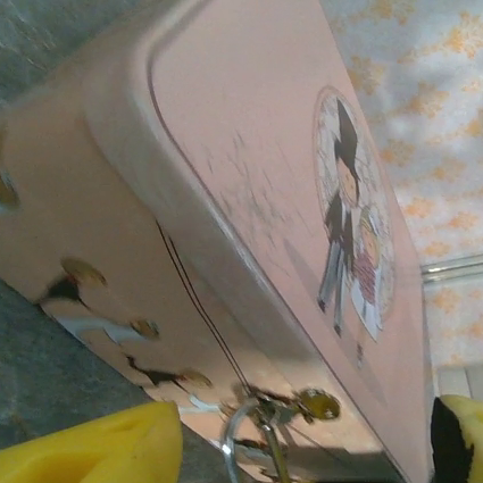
> To line the hand up with the rounded pink tin located at (255, 152), how far left or right, and how far up or down? Roughly is fine. Tell me briefly.
Move the gripper 2 cm to the left and 4 cm up.
